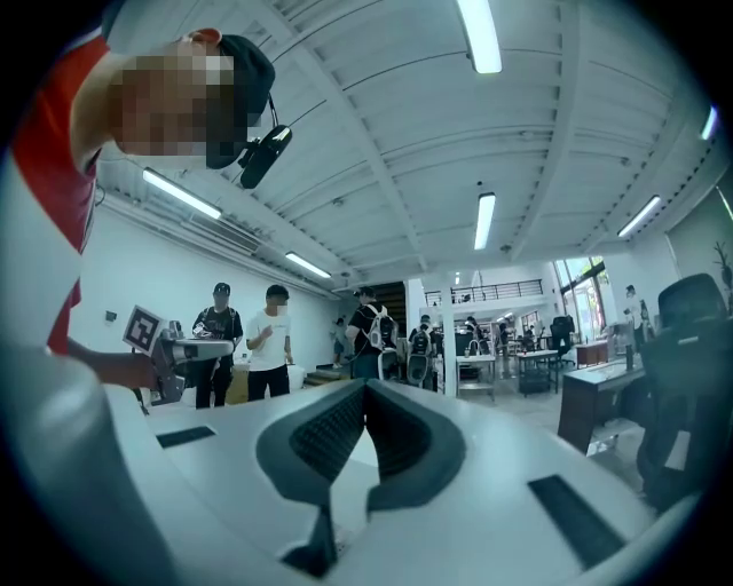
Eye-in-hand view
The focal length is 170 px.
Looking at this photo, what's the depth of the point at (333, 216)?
247.0 centimeters.

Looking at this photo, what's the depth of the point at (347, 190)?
198.1 centimeters.

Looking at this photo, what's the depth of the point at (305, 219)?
248.1 centimeters.

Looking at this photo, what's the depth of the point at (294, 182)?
181.2 centimeters.

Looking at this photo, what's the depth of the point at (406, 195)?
204.1 centimeters.

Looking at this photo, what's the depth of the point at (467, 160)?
144.5 centimeters.

